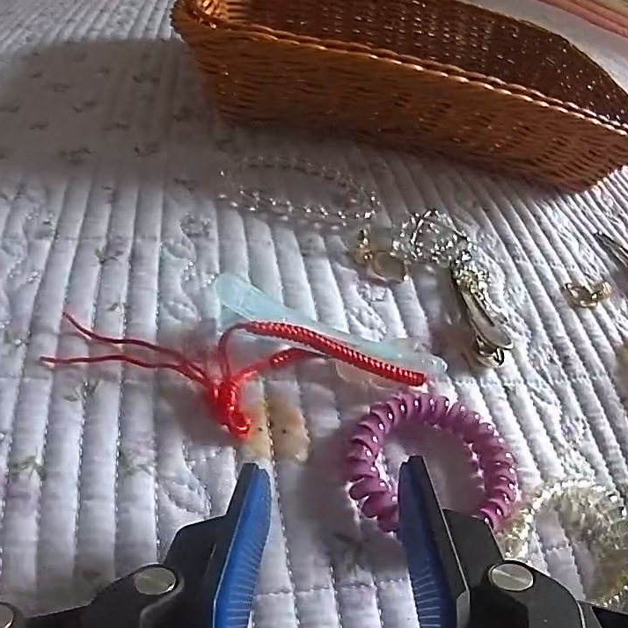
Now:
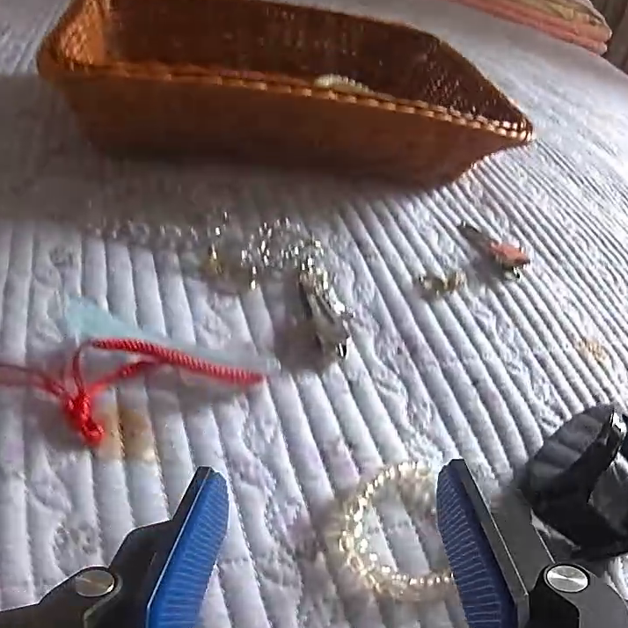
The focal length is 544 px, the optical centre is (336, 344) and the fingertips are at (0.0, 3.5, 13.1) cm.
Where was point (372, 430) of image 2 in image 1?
[530, 443]
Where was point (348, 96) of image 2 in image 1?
[501, 87]
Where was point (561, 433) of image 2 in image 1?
out of view
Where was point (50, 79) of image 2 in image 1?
[184, 39]
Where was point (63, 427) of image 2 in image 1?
[203, 418]
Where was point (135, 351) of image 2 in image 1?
[288, 338]
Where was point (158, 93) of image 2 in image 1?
[305, 63]
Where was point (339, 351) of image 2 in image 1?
[498, 356]
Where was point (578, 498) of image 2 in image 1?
out of view
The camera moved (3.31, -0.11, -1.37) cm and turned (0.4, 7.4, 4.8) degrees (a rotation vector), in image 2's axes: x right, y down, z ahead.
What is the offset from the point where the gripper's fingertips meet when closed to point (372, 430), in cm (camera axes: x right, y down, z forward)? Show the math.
Match in image 1: (530, 443)
Lens distortion: too large to triangulate
Depth by eye ≈ 19.8 cm
Right of the camera = (x − centre x) × depth / focal length = (372 − 336) × 19.8 / 544 = 1.3 cm
Down from the camera = (y − centre y) × depth / focal length = (430 − 344) × 19.8 / 544 = 3.1 cm
From the fingertips = (right, down, depth) − fingertips = (1.3, 3.1, 19.8) − (0.0, 3.5, 13.1) = (1.3, -0.4, 6.7) cm
Would closing now pinch that exact spot? no
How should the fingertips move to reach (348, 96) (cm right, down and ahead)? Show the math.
Match in image 1: (501, 87)
Lens distortion: too large to triangulate
Depth by eye ≈ 24.9 cm
Right of the camera ≈ 0.6 cm
Down from the camera ≈ -12.3 cm
From the fingertips = (right, down, depth) − fingertips = (0.6, -12.3, 24.9) − (0.0, 3.5, 13.1) = (0.6, -15.8, 11.8) cm
Would closing now pinch that exact spot? no
